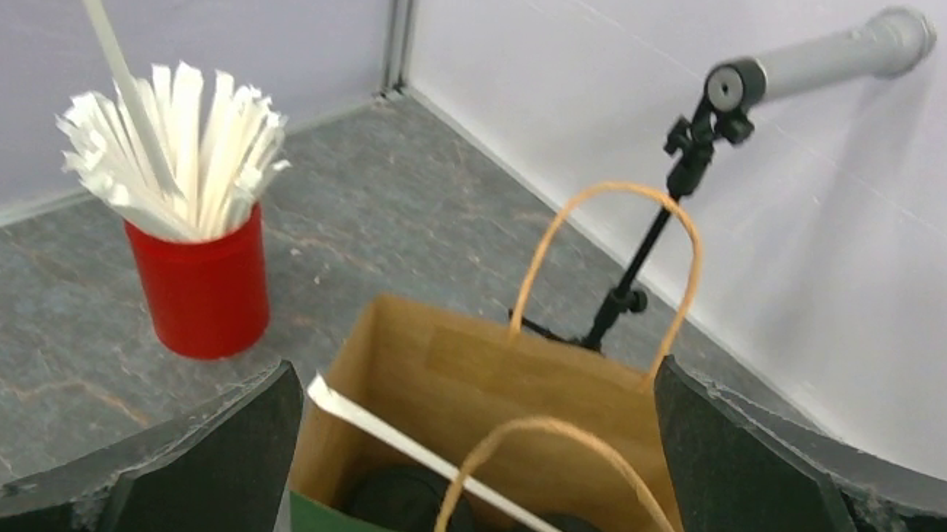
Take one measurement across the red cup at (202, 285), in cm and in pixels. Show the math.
Real span ≈ 9.7 cm
Edge pixels: (145, 294), (263, 277)
Span in the image = sqrt((263 - 145)^2 + (294 - 277)^2) = 119 px
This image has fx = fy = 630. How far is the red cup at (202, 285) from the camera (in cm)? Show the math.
Depth = focal length * real span / span in the image = 630 * 9.7 / 119 = 51.4 cm
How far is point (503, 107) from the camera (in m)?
0.861
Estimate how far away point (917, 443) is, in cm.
64.3
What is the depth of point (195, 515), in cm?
9.6
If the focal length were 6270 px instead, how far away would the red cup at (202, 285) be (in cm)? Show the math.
Depth = focal length * real span / span in the image = 6270 * 9.7 / 119 = 511.1 cm
